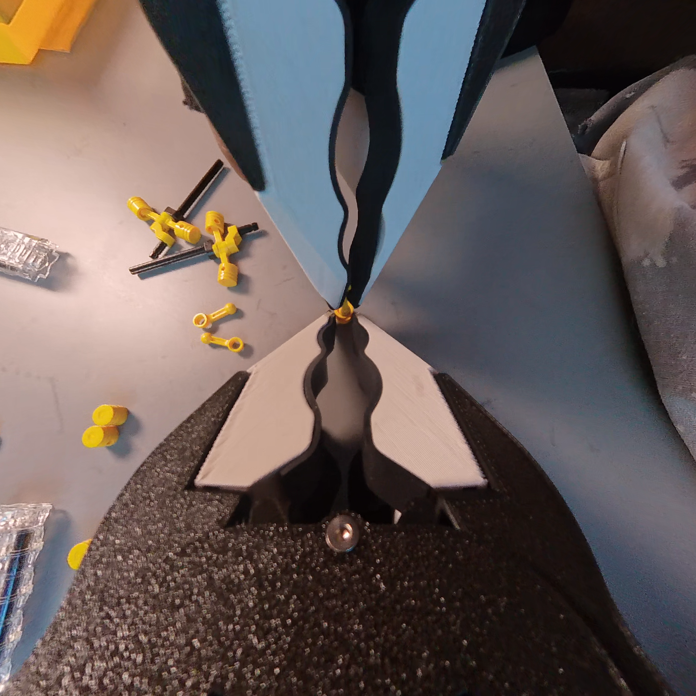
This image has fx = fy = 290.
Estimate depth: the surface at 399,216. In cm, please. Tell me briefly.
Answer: About 10.3 cm from the camera.
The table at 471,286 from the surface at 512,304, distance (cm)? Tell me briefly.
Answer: Estimated: 2.3 cm.
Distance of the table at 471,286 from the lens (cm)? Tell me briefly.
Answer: The camera is 16.0 cm from the table at 471,286.
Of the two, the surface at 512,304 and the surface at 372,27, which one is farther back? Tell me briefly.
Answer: The farther one is the surface at 512,304.
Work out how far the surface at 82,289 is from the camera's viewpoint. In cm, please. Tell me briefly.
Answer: That's 16.5 cm.
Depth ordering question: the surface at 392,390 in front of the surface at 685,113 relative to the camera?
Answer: Yep.
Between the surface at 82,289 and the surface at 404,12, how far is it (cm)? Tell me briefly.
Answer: About 19.5 cm, straight-line.
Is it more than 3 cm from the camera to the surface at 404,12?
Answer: Yep.
